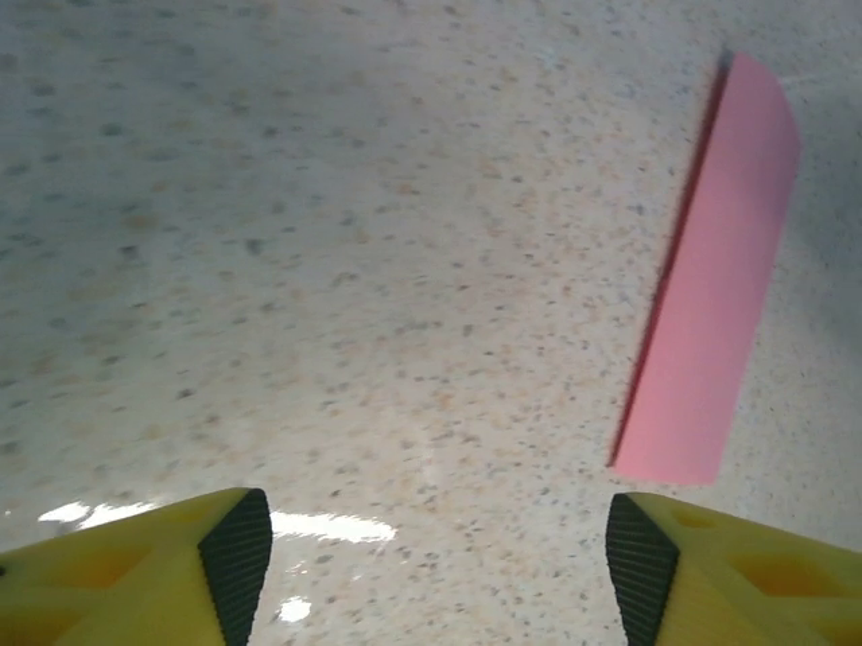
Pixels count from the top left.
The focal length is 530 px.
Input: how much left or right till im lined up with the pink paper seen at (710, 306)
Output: Right: 13.1 centimeters.
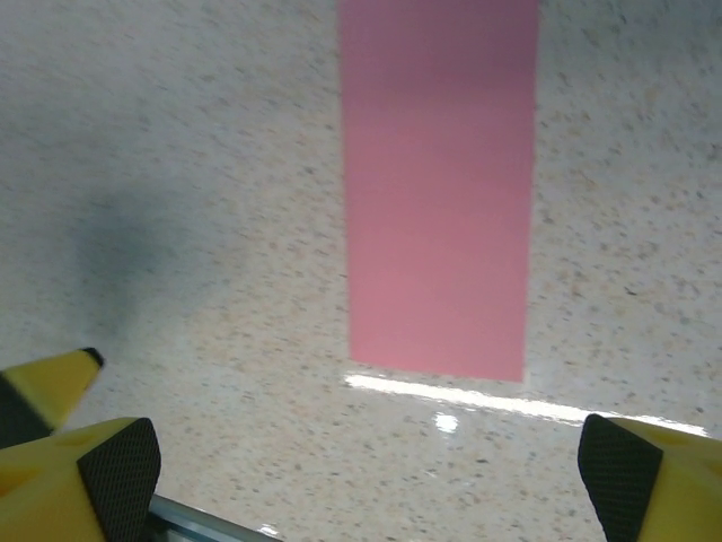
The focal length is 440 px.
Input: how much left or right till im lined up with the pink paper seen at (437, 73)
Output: Right: 3.4 centimeters.
